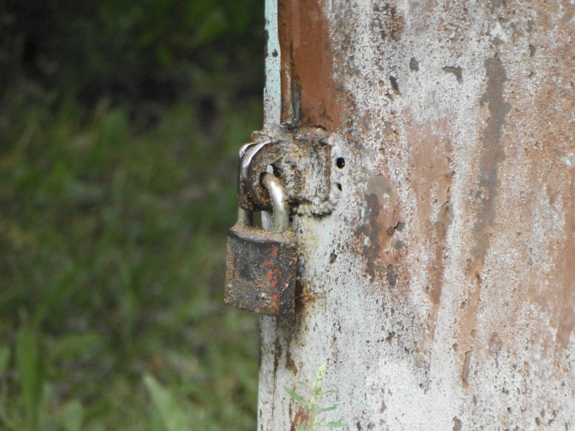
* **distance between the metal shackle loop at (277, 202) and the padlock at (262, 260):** 0.03m
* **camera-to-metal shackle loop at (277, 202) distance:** 0.52m
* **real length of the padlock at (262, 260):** 0.08m
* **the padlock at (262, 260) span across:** 0.04m
